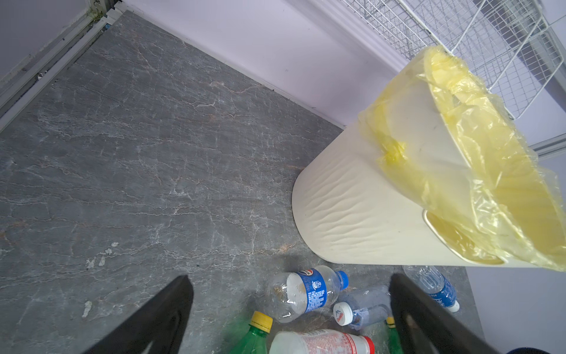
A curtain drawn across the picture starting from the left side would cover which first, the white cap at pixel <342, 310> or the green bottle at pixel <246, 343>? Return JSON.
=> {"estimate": "the green bottle"}
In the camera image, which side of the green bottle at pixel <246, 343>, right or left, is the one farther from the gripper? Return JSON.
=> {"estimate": "left"}
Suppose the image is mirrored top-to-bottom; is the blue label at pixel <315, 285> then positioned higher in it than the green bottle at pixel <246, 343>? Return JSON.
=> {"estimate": "no"}
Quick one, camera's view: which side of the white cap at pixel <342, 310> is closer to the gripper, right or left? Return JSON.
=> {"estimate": "left"}
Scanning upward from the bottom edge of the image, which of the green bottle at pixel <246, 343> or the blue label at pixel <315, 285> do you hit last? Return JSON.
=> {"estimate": "the blue label"}
